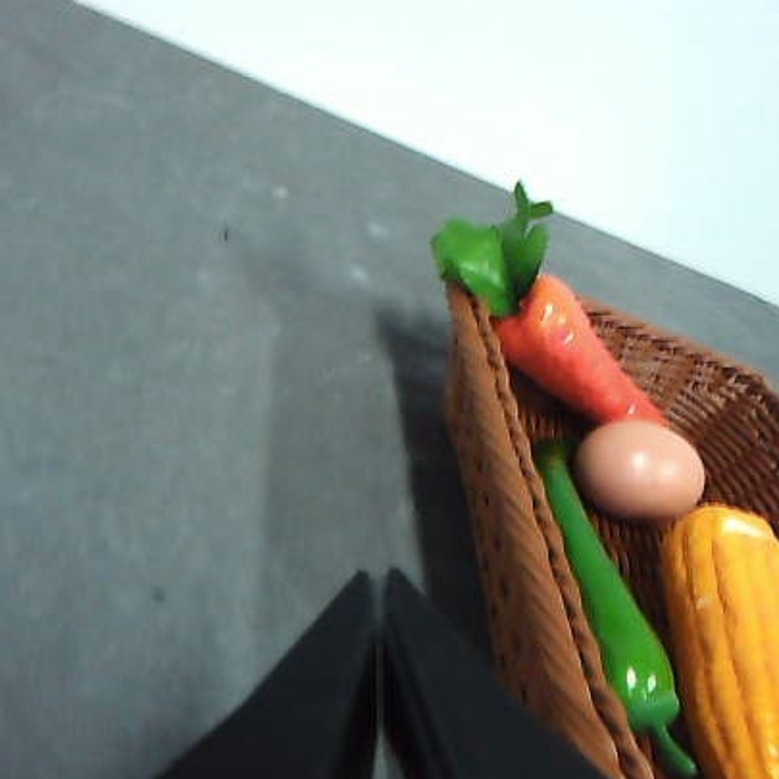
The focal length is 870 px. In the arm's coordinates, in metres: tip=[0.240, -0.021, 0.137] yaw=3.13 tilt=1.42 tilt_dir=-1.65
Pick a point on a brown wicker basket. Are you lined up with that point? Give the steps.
Brown wicker basket: pixel (520, 558)
Going straight down, the gripper lands: below the picture
Error right in the picture ~ 0.072 m
Error up in the picture ~ 0.105 m
Picture right, in the arm's axes = (cos(yaw), sin(yaw)) = (cos(3.13), sin(3.13)) = (-1.000, 0.012)
Picture up, in the arm's axes = (-sin(yaw), cos(yaw)) = (-0.012, -1.000)
Move = error right * picture right + error up * picture up = 0.072 * (-1.000, 0.012) + 0.105 * (-0.012, -1.000) = (-0.073, -0.104) m
New position = tip + move = (0.240, -0.021) + (-0.073, -0.104) = (0.167, -0.125) m
Length of the move = sqrt((-0.073)**2 + (-0.104)**2) = 0.127 m
Lined up (within 0.02 m)? 0.127 >= 0.02, so no
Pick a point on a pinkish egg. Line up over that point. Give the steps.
Pinkish egg: pixel (639, 470)
Going straight down, the gripper lands: below the picture
Error right in the picture ~ 0.152 m
Error up in the picture ~ 0.209 m
Picture right, in the arm's axes = (cos(yaw), sin(yaw)) = (cos(3.13), sin(3.13)) = (-1.000, 0.012)
Picture up, in the arm's axes = (-sin(yaw), cos(yaw)) = (-0.012, -1.000)
Move = error right * picture right + error up * picture up = 0.152 * (-1.000, 0.012) + 0.209 * (-0.012, -1.000) = (-0.155, -0.207) m
New position = tip + move = (0.240, -0.021) + (-0.155, -0.207) = (0.085, -0.228) m
Length of the move = sqrt((-0.155)**2 + (-0.207)**2) = 0.259 m
Lined up before moving (within 0.02 m)? 0.259 >= 0.02, so no
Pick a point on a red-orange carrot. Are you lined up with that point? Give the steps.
Red-orange carrot: pixel (576, 347)
Going straight down, the gripper lands: below the picture
Error right in the picture ~ 0.118 m
Error up in the picture ~ 0.255 m
Picture right, in the arm's axes = (cos(yaw), sin(yaw)) = (cos(3.13), sin(3.13)) = (-1.000, 0.012)
Picture up, in the arm's axes = (-sin(yaw), cos(yaw)) = (-0.012, -1.000)
Move = error right * picture right + error up * picture up = 0.118 * (-1.000, 0.012) + 0.255 * (-0.012, -1.000) = (-0.121, -0.254) m
New position = tip + move = (0.240, -0.021) + (-0.121, -0.254) = (0.119, -0.275) m
Length of the move = sqrt((-0.121)**2 + (-0.254)**2) = 0.281 m
Lined up (within 0.02 m)? 0.281 >= 0.02, so no
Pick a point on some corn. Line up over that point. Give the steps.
Corn: pixel (745, 664)
Going straight down, the gripper lands: below the picture
Error right in the picture ~ 0.156 m
Error up in the picture ~ 0.103 m
Picture right, in the arm's axes = (cos(yaw), sin(yaw)) = (cos(3.13), sin(3.13)) = (-1.000, 0.012)
Picture up, in the arm's axes = (-sin(yaw), cos(yaw)) = (-0.012, -1.000)
Move = error right * picture right + error up * picture up = 0.156 * (-1.000, 0.012) + 0.103 * (-0.012, -1.000) = (-0.157, -0.101) m
New position = tip + move = (0.240, -0.021) + (-0.157, -0.101) = (0.083, -0.122) m
Length of the move = sqrt((-0.157)**2 + (-0.101)**2) = 0.187 m
Lined up before moving (within 0.02 m)? 0.187 >= 0.02, so no
